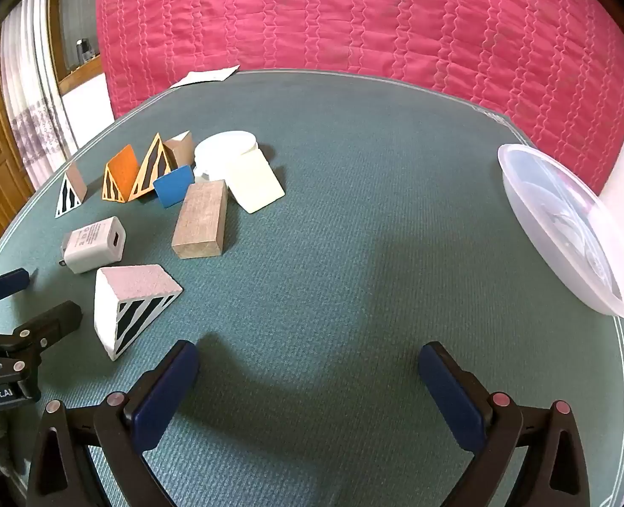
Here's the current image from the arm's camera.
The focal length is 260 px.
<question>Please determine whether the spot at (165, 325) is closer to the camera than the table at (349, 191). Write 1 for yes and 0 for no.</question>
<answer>1</answer>
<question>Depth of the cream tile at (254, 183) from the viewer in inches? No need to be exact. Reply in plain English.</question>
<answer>In camera coordinates, the cream tile at (254, 183) has a depth of 7 inches.</answer>
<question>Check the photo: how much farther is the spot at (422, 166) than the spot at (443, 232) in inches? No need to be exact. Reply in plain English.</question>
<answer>In this image, the spot at (422, 166) is behind the spot at (443, 232) by roughly 2 inches.</answer>
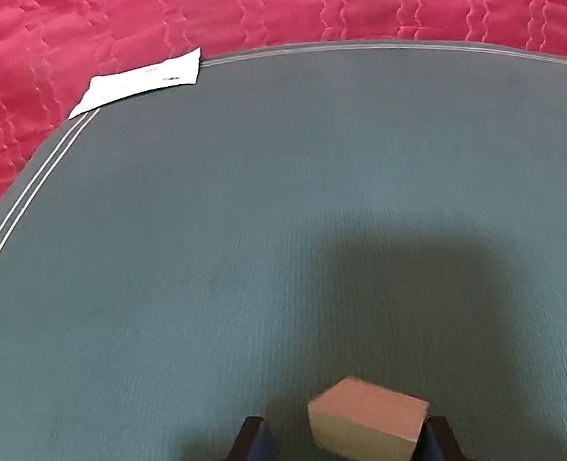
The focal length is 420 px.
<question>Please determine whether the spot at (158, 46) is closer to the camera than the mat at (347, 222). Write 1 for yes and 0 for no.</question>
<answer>0</answer>
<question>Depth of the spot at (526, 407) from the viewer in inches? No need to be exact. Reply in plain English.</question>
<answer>In camera coordinates, the spot at (526, 407) has a depth of 4 inches.</answer>
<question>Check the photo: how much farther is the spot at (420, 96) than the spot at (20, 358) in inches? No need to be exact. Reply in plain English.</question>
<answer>In this image, the spot at (420, 96) is behind the spot at (20, 358) by roughly 6 inches.</answer>
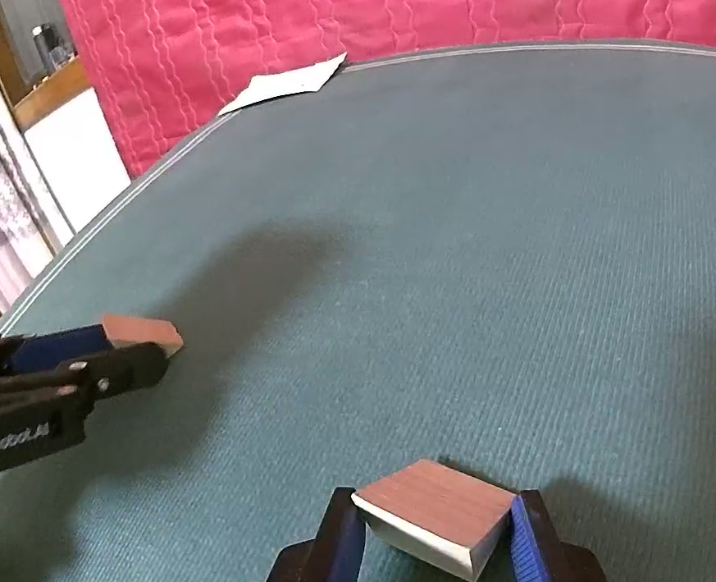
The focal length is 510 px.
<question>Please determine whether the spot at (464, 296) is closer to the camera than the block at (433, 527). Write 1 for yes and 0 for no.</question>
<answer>0</answer>
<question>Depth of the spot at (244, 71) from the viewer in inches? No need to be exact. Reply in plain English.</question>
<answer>In camera coordinates, the spot at (244, 71) has a depth of 27 inches.</answer>
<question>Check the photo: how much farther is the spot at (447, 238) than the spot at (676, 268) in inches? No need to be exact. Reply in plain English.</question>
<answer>In this image, the spot at (447, 238) is behind the spot at (676, 268) by roughly 2 inches.</answer>
